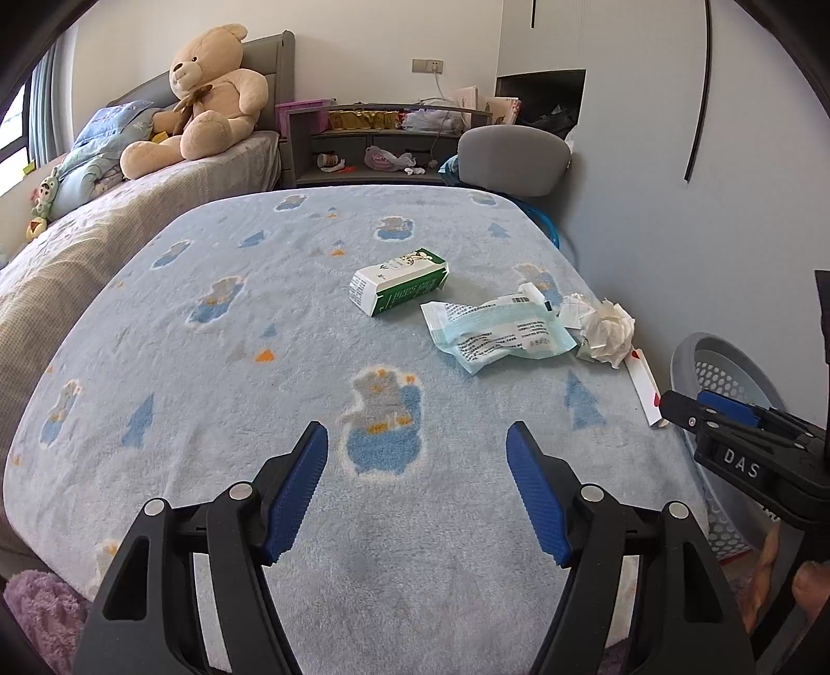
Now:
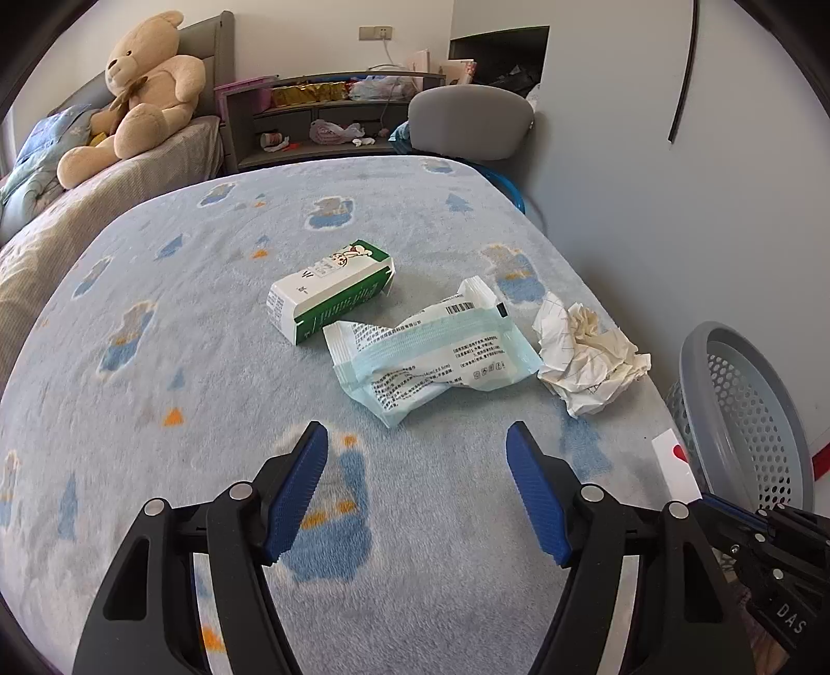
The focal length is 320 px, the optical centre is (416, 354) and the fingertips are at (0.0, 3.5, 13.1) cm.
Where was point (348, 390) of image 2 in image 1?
[410, 348]
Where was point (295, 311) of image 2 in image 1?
[377, 289]
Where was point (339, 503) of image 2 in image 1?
[399, 418]
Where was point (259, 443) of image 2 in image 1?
[340, 376]
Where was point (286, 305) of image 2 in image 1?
[367, 285]
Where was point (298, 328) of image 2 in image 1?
[378, 301]
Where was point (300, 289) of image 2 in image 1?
[378, 276]
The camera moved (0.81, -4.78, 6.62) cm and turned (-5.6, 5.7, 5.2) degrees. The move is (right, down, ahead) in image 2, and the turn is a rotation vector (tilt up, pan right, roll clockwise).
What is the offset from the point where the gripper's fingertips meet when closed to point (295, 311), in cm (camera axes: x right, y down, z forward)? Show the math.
In image 1: (377, 289)
Lens distortion: small
Without the rotation = (377, 289) rotated by (5.6, -5.7, -5.2) degrees = (335, 260)
Shift in y = 260 - 311 = -51 px
Pixels from centre = 260 - 354 = -94 px
Depth = (focal length * move down - pixels from centre * move ahead) / shift = (320 * (-4.78) - (-94) * 6.62) / (-51) = (-1529.6 - (-622.28)) / (-51) = -907.32 / (-51) = 17.8 cm
Right of the camera ~ -7.1 cm
Down from the camera ~ -2.5 cm
From the fingertips = (right, down, depth) - fingertips = (-7.1, -2.5, 17.8) - (0.0, 3.5, 13.1) = (-7.1, -6.0, 4.7) cm
Between the fingers? no
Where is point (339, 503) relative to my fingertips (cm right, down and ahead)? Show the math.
In image 1: (399, 418)
Lens distortion: too large to triangulate
Depth ~ 13.6 cm
Right of the camera ~ -3.6 cm
Down from the camera ~ 7.0 cm
From the fingertips = (right, down, depth) - fingertips = (-3.6, 7.0, 13.6) - (0.0, 3.5, 13.1) = (-3.6, 3.5, 0.5) cm
Between the fingers? no
